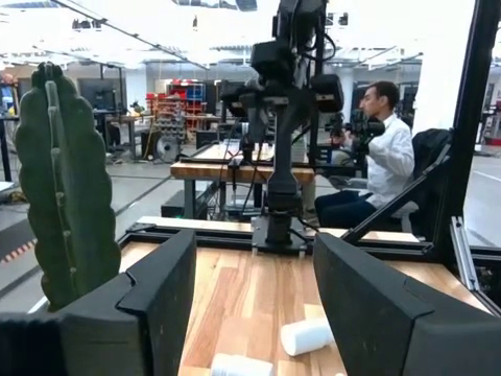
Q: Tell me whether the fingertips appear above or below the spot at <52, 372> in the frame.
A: The fingertips appear above the spot at <52, 372> in the frame.
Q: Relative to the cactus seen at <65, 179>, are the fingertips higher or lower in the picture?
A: The fingertips are lower in the picture.
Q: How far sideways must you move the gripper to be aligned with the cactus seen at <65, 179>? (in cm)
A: The lateral move that lines the hand up with the cactus seen at <65, 179> is 13.6 cm to the left.
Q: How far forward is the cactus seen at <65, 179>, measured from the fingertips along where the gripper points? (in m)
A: Ignoring sideways offset, the cactus seen at <65, 179> is ahead of the fingertips along the tool axis by 0.148 m.
